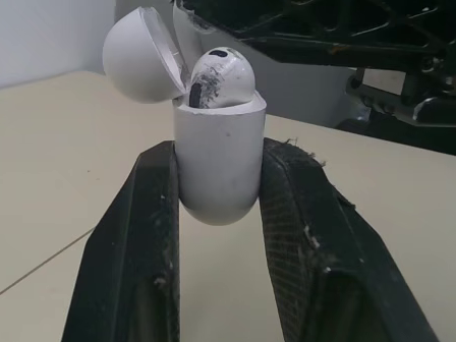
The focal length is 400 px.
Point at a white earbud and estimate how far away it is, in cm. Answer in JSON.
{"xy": [222, 81], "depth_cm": 8.0}
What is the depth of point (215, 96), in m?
0.080
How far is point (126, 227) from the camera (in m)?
0.065
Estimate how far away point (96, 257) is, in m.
0.062
